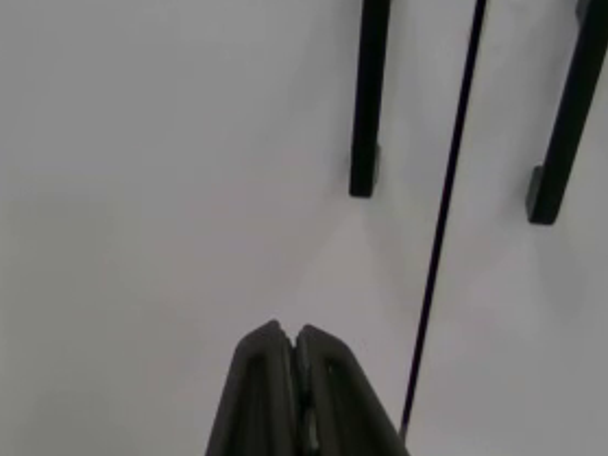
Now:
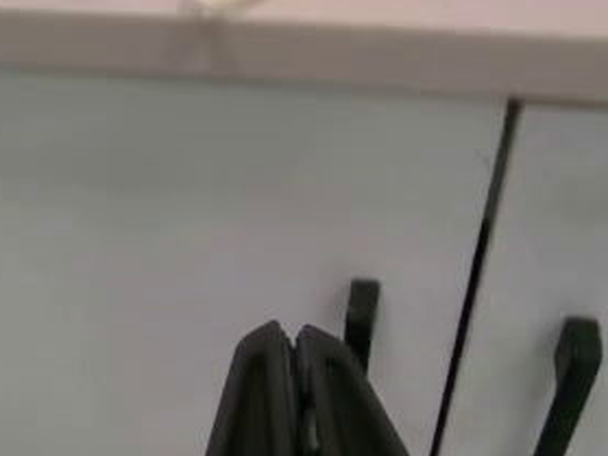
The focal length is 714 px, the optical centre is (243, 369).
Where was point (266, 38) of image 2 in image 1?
out of view
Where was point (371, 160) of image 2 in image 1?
out of view
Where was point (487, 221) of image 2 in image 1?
out of view
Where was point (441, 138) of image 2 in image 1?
out of view
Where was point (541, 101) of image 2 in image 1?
out of view
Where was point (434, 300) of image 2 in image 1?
out of view
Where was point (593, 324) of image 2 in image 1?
out of view
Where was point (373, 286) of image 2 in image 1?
out of view
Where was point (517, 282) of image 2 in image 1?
out of view
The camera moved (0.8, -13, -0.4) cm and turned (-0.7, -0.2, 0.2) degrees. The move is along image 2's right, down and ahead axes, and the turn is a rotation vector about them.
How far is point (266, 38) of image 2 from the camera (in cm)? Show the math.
Same point in image 1: out of view, so can't triangulate
Depth by eye ≈ 21.1 cm
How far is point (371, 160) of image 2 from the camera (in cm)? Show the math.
Same point in image 1: out of view, so can't triangulate
Depth by eye ≈ 23.2 cm
